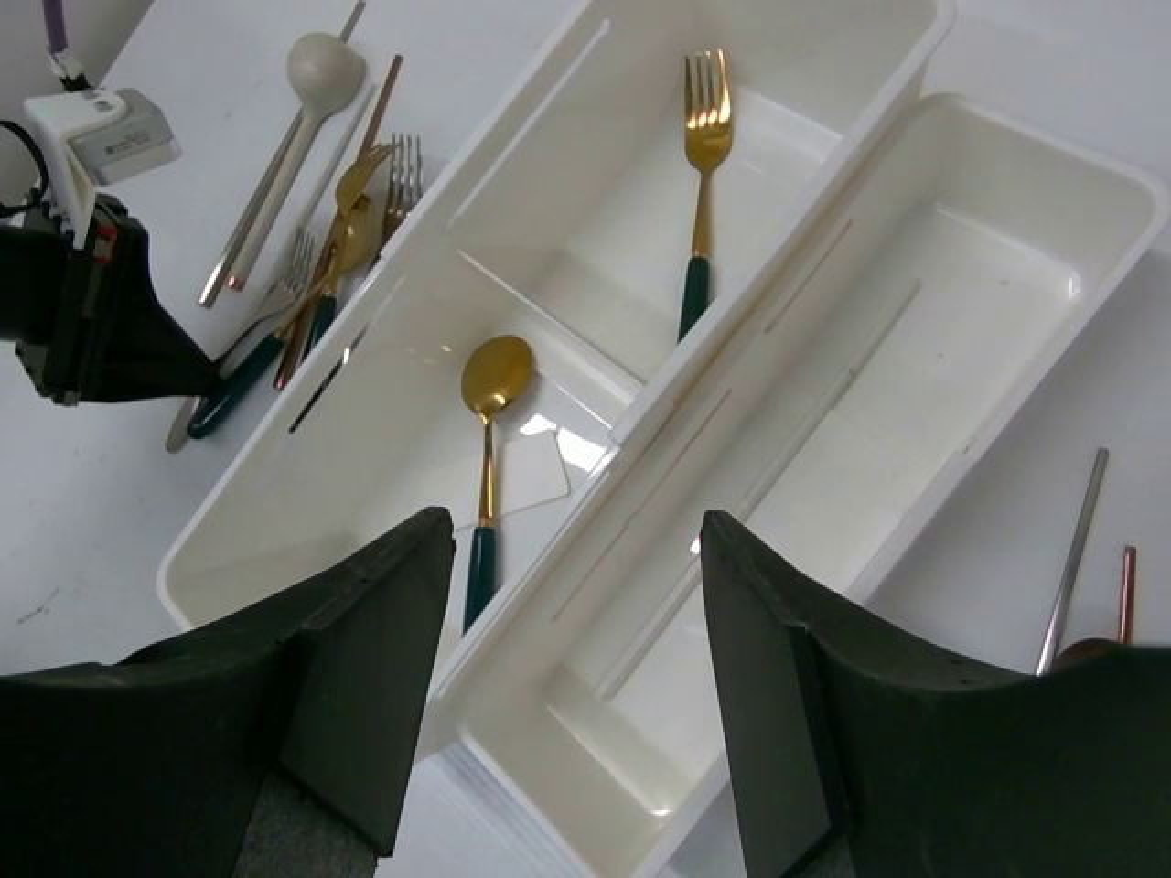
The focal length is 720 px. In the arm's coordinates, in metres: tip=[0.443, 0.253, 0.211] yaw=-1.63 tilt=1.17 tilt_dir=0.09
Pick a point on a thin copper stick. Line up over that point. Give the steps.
Thin copper stick: pixel (1128, 553)
Going straight down, the gripper lands at: (731, 586)
Error right in the picture: about 0.153 m
Error up in the picture: about 0.010 m
Picture right, in the arm's axes = (cos(yaw), sin(yaw)) = (cos(-1.63), sin(-1.63)) = (-0.059, -0.998)
Picture up, in the arm's axes = (-sin(yaw), cos(yaw)) = (0.998, -0.059)
Move = error right * picture right + error up * picture up = 0.153 * (-0.059, -0.998) + 0.010 * (0.998, -0.059) = (0.001, -0.153) m
New position = tip + move = (0.443, 0.253) + (0.001, -0.153) = (0.444, 0.100) m
Length of the move = sqrt(0.001^2 + (-0.153)^2) = 0.153 m
Lined up to begin with (within 0.02 m)? 0.153 >= 0.02, so no
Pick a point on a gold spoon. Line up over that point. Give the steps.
Gold spoon: pixel (498, 374)
Going straight down, the gripper lands at: (731, 586)
Error right in the picture: about -0.112 m
Error up in the picture: about 0.109 m
Picture right, in the arm's axes = (cos(yaw), sin(yaw)) = (cos(-1.63), sin(-1.63)) = (-0.059, -0.998)
Picture up, in the arm's axes = (-sin(yaw), cos(yaw)) = (0.998, -0.059)
Move = error right * picture right + error up * picture up = -0.112 * (-0.059, -0.998) + 0.109 * (0.998, -0.059) = (0.115, 0.105) m
New position = tip + move = (0.443, 0.253) + (0.115, 0.105) = (0.558, 0.358) m
Length of the move = sqrt(0.115^2 + 0.105^2) = 0.156 m
Lined up to begin with (within 0.02 m)? 0.156 >= 0.02, so no
